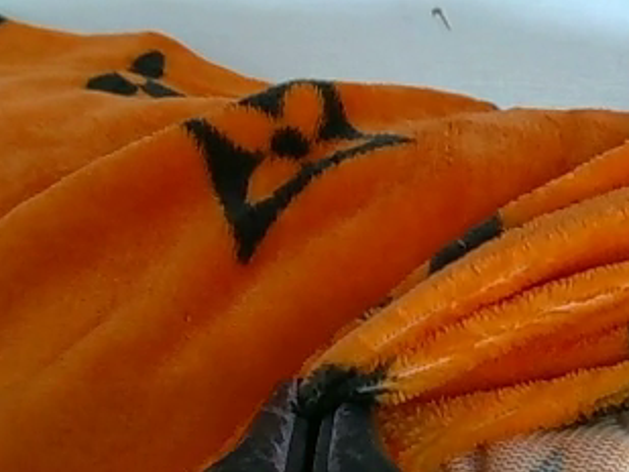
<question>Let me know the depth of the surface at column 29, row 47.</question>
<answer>approx. 23.3 centimetres</answer>
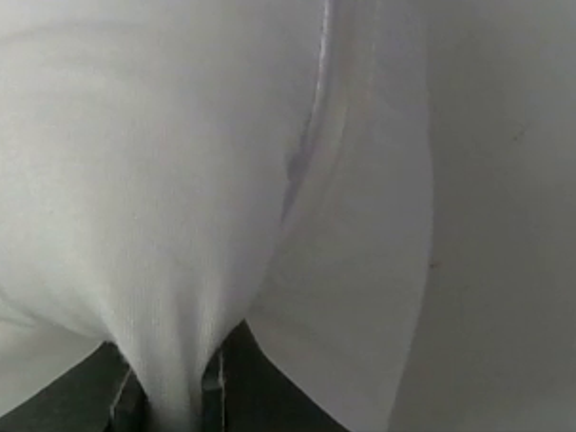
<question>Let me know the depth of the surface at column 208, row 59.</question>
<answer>approx. 14.0 centimetres</answer>
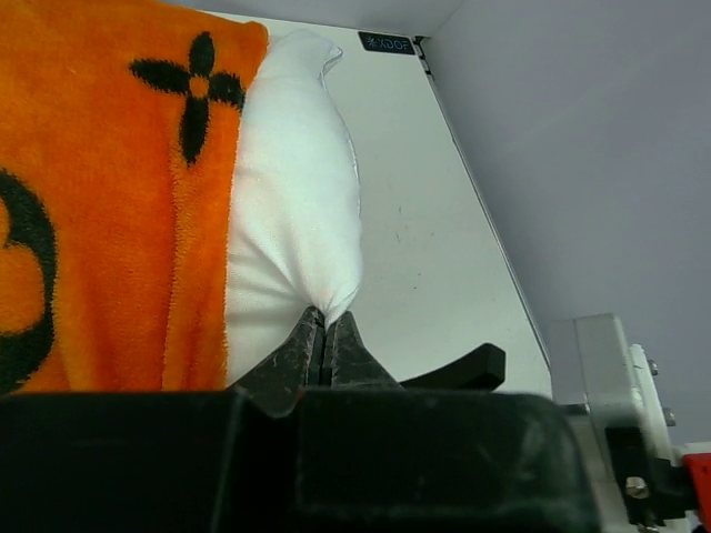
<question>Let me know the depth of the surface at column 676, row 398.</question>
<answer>approx. 59.3 centimetres</answer>
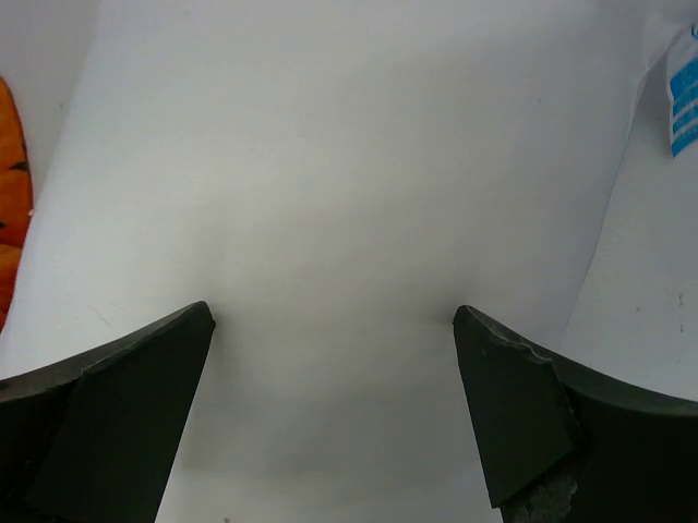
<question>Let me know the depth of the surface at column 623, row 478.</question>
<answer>approx. 6.0 centimetres</answer>
